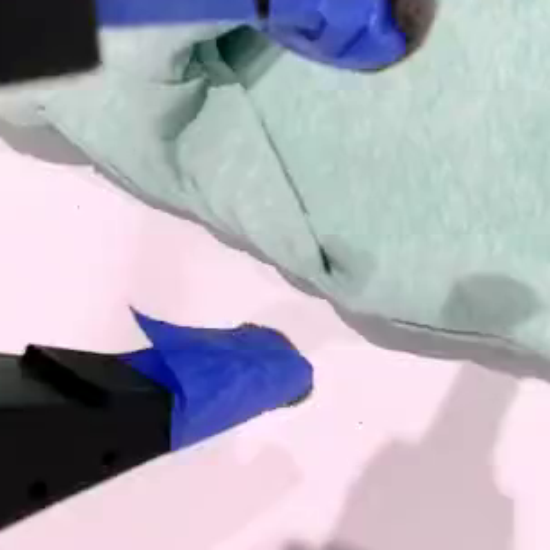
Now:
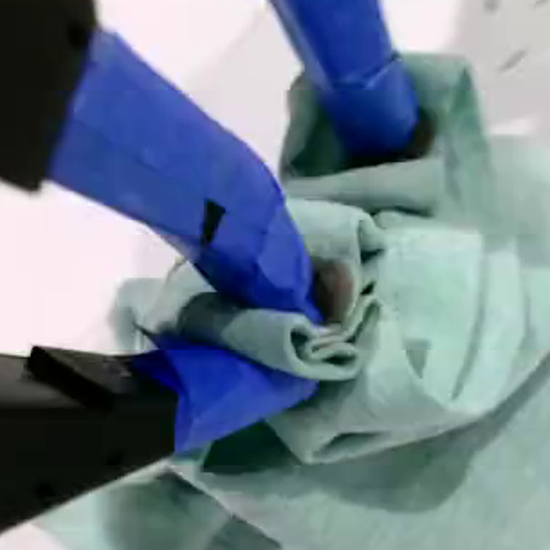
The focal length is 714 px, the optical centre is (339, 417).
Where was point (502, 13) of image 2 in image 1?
out of view
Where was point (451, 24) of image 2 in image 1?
out of view
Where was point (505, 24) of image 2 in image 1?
out of view
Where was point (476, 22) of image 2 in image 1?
out of view
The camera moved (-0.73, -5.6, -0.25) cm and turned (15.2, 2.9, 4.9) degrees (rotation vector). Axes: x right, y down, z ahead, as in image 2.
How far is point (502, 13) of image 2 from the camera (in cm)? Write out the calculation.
Match in image 1: out of view, so can't triangulate
Estimated depth ≈ 16.2 cm
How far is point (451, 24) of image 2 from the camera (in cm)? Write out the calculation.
Match in image 1: out of view, so can't triangulate
Estimated depth ≈ 17.0 cm
